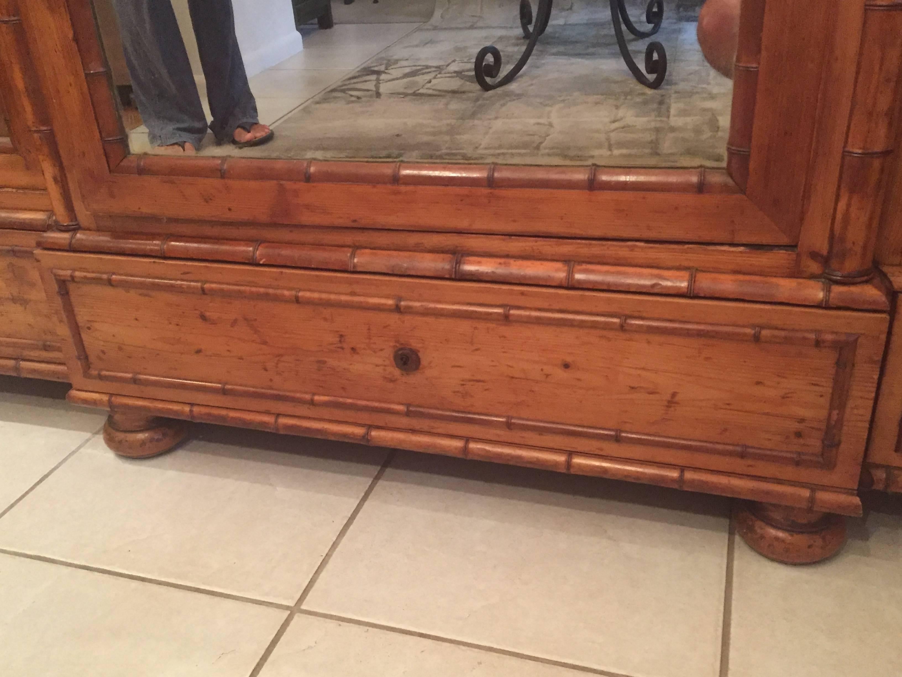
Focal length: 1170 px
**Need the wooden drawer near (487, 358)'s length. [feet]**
2.8 ft

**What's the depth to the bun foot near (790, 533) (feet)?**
4.0 ft

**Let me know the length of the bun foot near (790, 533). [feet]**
0.4 ft

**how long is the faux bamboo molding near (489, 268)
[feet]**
2.8 ft

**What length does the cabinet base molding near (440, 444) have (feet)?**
2.8 ft

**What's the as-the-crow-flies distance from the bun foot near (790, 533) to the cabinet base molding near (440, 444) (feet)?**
1.2 ft

